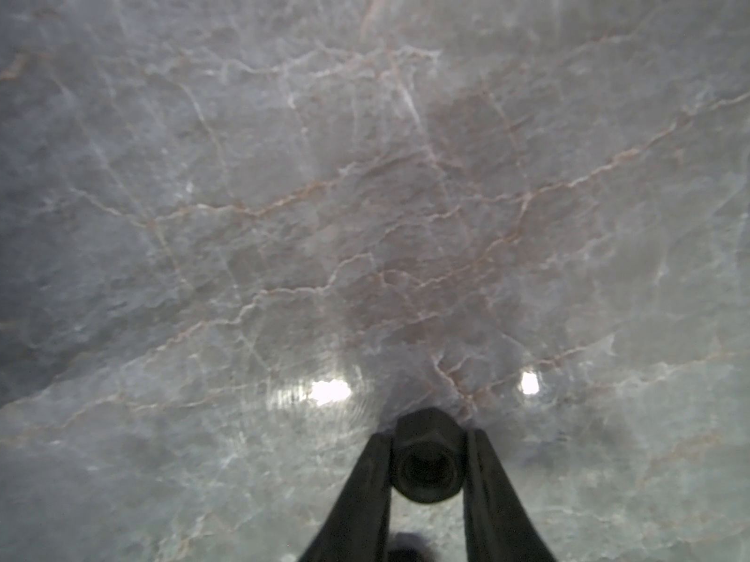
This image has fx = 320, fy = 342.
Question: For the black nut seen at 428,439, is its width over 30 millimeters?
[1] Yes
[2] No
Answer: [2]

